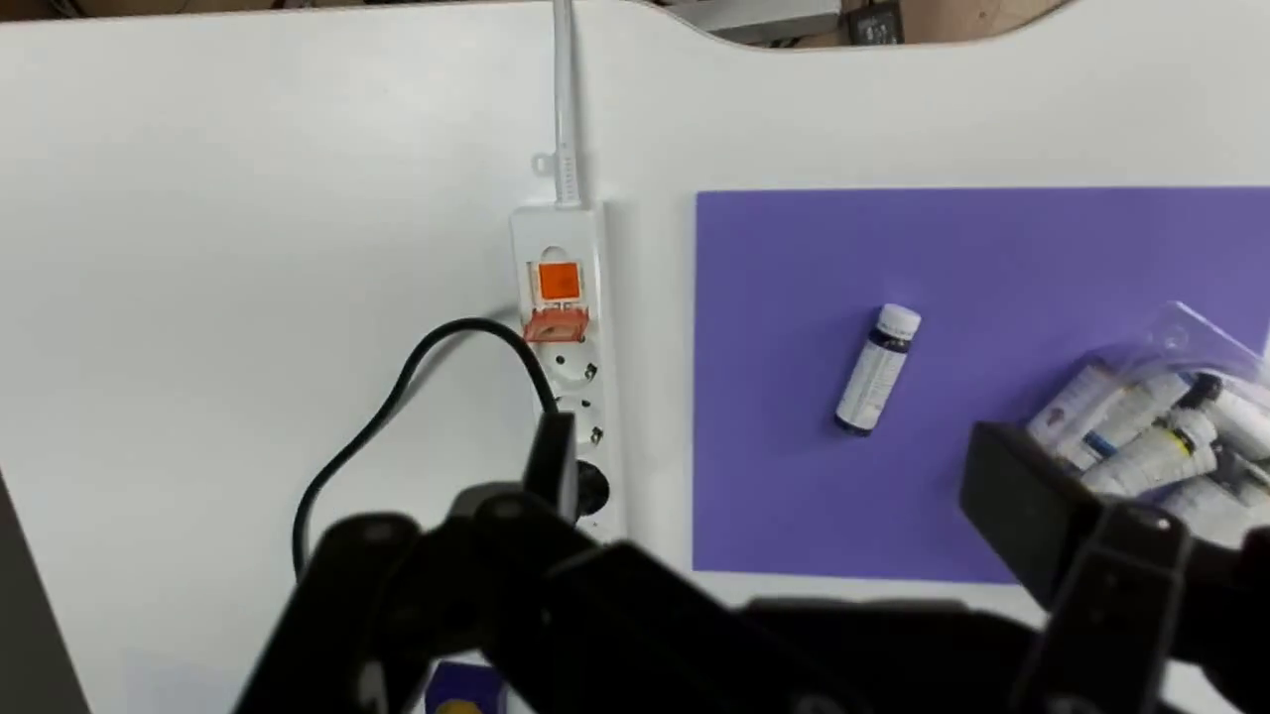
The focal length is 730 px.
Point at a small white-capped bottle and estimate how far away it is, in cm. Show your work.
Pixel: (873, 373)
Edge pixels: (849, 430), (905, 307)
Apparent size = √((905 - 849)² + (430 - 307)²) = 135 px
Physical size ≈ 7.9 cm
Depth = focal length · physical size / apparent size = 730 · 7.9 / 135 = 42.7 cm
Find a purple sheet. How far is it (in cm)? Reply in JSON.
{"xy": [775, 297], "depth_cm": 43.0}
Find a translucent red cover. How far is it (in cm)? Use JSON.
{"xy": [557, 325], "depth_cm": 40.9}
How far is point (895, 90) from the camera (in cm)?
38.7
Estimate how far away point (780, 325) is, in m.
0.436
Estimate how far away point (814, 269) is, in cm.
42.2
